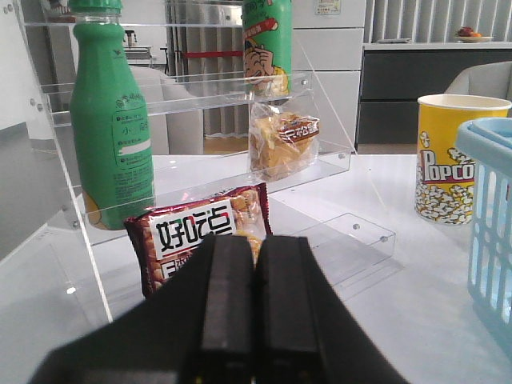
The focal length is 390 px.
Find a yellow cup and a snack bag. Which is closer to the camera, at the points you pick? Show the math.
Yellow cup: pixel (445, 171), depth ≈ 56.0 cm
Snack bag: pixel (166, 234), depth ≈ 33.7 cm
Compare the depths: 33.7 < 56.0
Closer to the camera: snack bag
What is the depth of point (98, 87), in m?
0.33
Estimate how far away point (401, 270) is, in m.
0.48
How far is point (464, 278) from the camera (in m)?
0.46
